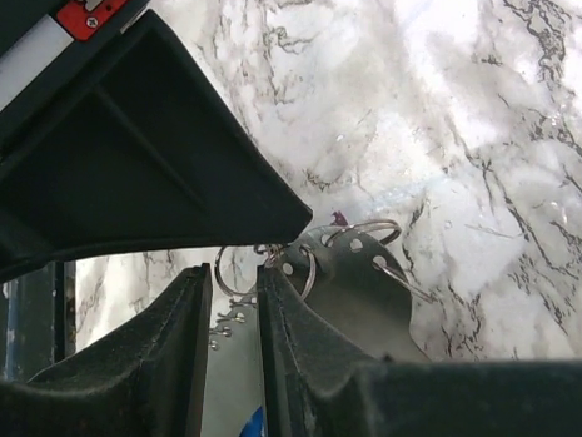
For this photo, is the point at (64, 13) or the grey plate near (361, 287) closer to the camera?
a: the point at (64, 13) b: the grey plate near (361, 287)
a: the point at (64, 13)
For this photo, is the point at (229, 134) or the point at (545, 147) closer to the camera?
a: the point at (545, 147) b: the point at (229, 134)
b: the point at (229, 134)
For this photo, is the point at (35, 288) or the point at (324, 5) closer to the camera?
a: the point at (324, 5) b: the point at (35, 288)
a: the point at (324, 5)
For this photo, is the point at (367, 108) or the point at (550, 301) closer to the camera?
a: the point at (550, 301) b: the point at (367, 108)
a: the point at (550, 301)
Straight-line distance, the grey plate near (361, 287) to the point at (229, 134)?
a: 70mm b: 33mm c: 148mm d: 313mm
a: 70mm
